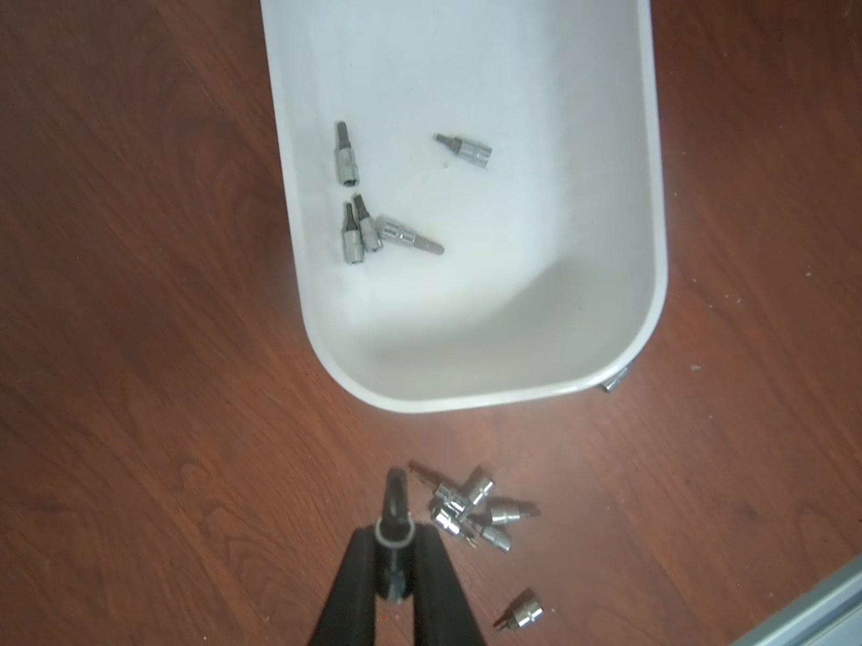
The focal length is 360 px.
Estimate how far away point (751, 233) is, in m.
0.22
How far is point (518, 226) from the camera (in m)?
0.23
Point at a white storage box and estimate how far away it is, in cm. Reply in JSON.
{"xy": [518, 317], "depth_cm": 22.7}
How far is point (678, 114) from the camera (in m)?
0.22
